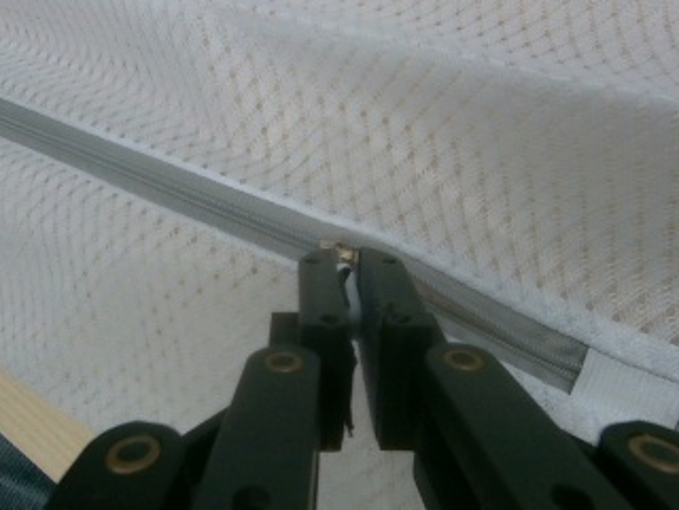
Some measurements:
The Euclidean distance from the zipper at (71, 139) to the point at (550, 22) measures 175 millimeters.
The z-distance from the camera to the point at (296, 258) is 142 millimeters.
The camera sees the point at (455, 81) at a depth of 128 millimeters.
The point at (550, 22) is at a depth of 141 millimeters.
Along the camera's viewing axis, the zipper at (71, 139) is 177 millimeters out.
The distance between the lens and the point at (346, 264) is 119 millimeters.
